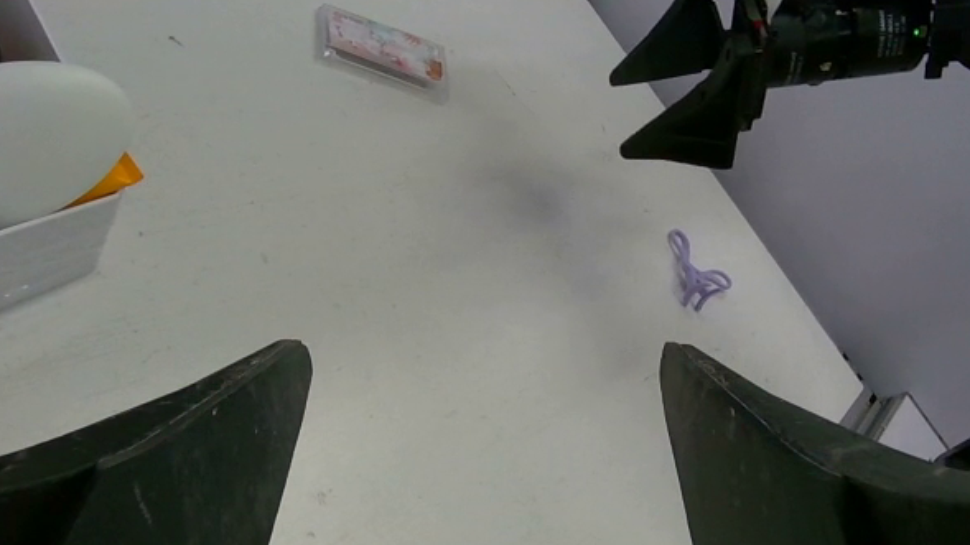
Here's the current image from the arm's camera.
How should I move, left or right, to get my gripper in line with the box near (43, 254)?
left
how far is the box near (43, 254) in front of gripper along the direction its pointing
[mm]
111
